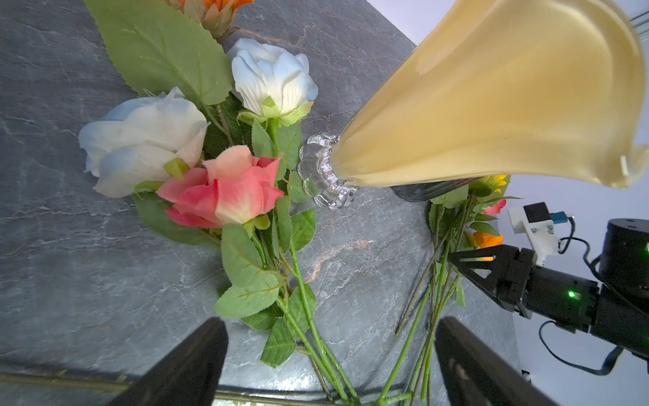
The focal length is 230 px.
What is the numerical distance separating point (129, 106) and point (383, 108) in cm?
16.5

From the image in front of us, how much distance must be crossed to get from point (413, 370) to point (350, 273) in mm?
170

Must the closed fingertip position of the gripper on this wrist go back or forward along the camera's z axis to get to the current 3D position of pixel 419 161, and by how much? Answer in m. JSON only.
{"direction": "forward", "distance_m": 0.065}

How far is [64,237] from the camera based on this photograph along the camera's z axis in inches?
5.78

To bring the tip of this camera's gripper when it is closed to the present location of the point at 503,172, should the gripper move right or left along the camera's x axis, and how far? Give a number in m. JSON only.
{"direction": "right", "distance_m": 0.097}

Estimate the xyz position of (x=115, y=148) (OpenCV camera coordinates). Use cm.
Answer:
(-12.6, -2.9, 13.6)

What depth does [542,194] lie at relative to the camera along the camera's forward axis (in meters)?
0.570

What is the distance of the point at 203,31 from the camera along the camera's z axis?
16.7 centimetres

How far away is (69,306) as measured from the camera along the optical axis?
143 mm

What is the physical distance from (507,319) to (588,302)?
384mm

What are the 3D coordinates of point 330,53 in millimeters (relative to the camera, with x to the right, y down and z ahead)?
(4, -199, 330)

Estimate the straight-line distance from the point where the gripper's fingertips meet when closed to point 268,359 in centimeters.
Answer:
11.6

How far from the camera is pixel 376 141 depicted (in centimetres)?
18.4

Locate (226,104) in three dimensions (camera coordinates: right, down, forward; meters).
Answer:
(-0.092, -0.082, 0.208)

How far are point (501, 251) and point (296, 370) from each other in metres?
0.287

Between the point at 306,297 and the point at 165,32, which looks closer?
the point at 165,32

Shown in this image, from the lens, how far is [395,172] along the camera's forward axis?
182 millimetres

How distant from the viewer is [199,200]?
0.149 meters

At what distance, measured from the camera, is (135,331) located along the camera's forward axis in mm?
159

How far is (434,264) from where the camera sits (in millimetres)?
385

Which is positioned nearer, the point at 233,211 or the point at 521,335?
the point at 233,211

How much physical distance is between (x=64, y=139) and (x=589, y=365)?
896 mm

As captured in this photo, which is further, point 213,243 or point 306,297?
point 306,297

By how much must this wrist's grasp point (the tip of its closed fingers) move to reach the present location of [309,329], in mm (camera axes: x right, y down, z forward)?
(-19, 75, 141)

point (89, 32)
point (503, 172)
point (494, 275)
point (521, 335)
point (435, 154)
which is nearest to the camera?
point (503, 172)

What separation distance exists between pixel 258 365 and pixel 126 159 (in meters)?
0.184

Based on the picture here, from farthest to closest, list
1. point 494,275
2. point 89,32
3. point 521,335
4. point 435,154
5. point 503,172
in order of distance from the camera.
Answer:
point 521,335, point 494,275, point 89,32, point 435,154, point 503,172
